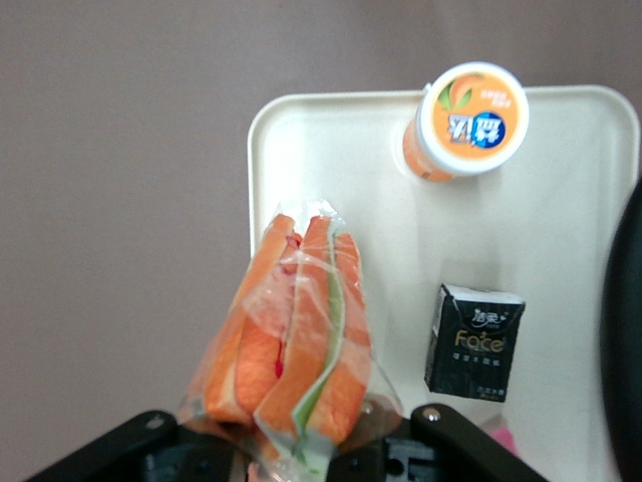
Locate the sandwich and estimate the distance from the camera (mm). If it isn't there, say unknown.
(x=300, y=332), 122 millimetres
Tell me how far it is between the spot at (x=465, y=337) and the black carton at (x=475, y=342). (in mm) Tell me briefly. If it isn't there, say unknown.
Around 7 millimetres, point to point.
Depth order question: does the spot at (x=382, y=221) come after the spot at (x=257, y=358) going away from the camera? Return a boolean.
True
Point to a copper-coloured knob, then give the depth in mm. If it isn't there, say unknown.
unknown
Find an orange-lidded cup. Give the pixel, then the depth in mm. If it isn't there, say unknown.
(x=467, y=119), 192 millimetres
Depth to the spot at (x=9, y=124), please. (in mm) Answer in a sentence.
Its depth is about 295 millimetres.
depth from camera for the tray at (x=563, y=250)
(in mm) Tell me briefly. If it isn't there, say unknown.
275 millimetres or so.
